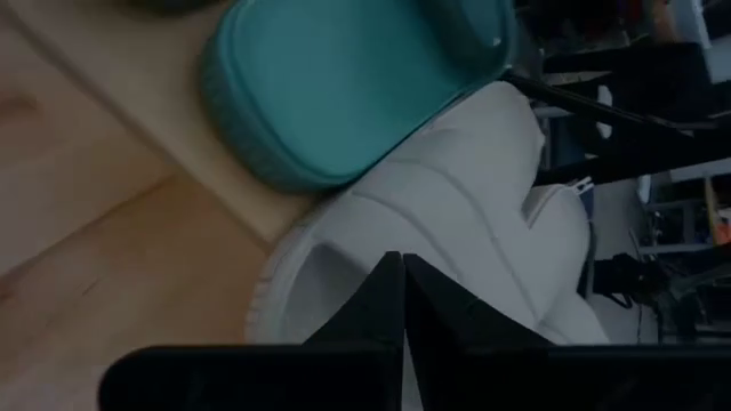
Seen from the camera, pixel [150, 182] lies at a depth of 25.4 cm.
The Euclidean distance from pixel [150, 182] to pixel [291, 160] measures 16.0 cm.
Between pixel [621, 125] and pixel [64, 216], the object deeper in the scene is pixel [621, 125].
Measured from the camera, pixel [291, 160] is 14.9 cm away.
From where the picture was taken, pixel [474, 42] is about 20.9 cm away.
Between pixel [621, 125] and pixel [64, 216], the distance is 64.9 cm.
